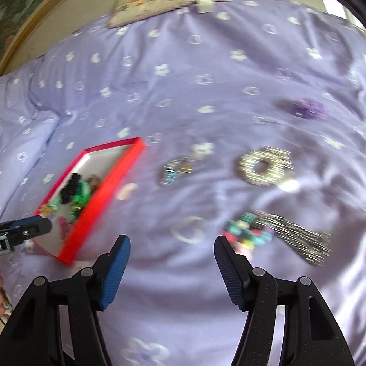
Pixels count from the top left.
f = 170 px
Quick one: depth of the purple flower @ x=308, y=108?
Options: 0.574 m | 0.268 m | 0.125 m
0.268 m
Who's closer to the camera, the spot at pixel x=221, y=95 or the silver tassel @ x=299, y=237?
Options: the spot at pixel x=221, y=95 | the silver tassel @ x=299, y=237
the silver tassel @ x=299, y=237
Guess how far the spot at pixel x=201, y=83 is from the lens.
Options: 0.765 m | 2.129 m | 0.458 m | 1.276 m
0.458 m
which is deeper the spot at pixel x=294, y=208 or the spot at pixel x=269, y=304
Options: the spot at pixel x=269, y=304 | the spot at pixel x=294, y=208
the spot at pixel x=294, y=208
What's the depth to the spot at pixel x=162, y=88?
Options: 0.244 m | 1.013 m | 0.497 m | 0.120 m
0.497 m
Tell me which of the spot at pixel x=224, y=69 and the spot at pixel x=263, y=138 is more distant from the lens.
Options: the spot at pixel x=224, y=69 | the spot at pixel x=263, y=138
the spot at pixel x=224, y=69
